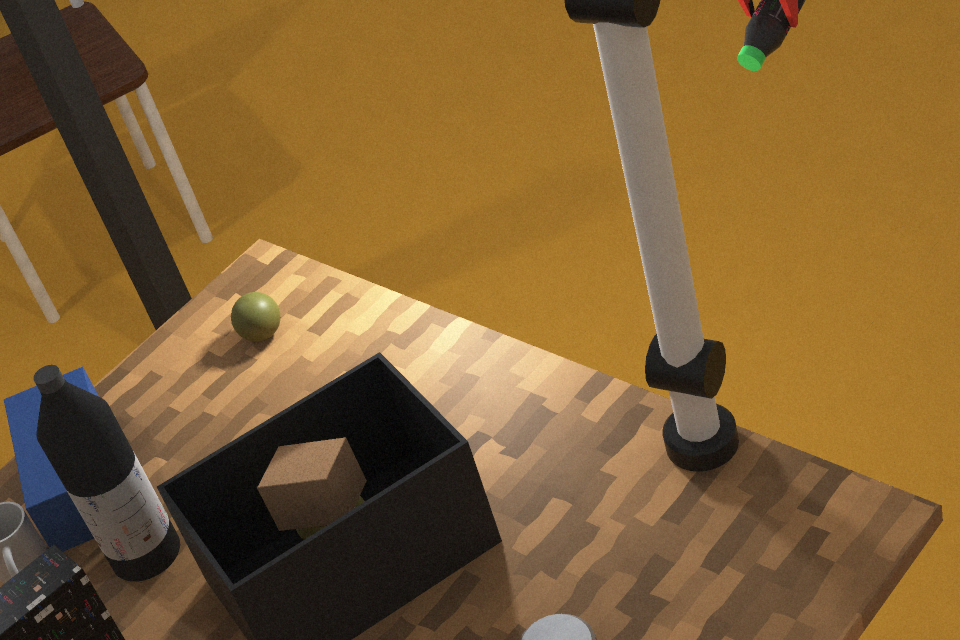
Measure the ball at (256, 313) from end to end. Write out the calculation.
Real span ≈ 6.6 cm
Opposite edges: (256, 292), (256, 341)
Span in pixels = 341 − 292 = 49 px
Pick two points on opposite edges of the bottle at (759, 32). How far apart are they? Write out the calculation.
Real span ≈ 4.4 cm
Opposite edges: (747, 26), (780, 44)
Span in pixels = √((780 − 747)² + (44 − 26)²) = 38 px
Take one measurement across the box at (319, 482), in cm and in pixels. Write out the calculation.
Real span ≈ 12.2 cm
Opposite edges: (259, 491), (364, 477)
Span in pixels = √((364 − 259)² + (491 − 477)²) = 106 px
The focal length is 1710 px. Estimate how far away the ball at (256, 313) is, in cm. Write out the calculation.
Distance = focal length × real span ÷ span in pixels = 1710 × 6.6 ÷ 49 = 230.3 cm
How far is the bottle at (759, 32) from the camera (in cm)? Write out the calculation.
Distance = focal length × real span ÷ span in pixels = 1710 × 4.4 ÷ 38 = 198.0 cm
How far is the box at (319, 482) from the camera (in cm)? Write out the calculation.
Distance = focal length × real span ÷ span in pixels = 1710 × 12.2 ÷ 106 = 196.8 cm
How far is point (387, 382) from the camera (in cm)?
202.2
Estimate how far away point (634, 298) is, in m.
3.374
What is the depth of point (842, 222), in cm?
339.7
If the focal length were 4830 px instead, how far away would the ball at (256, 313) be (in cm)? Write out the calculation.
Distance = focal length × real span ÷ span in pixels = 4830 × 6.6 ÷ 49 = 650.6 cm
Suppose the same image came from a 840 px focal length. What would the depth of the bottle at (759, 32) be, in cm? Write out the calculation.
Distance = focal length × real span ÷ span in pixels = 840 × 4.4 ÷ 38 = 97.3 cm
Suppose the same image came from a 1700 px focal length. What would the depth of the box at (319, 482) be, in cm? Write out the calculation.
Distance = focal length × real span ÷ span in pixels = 1700 × 12.2 ÷ 106 = 195.7 cm
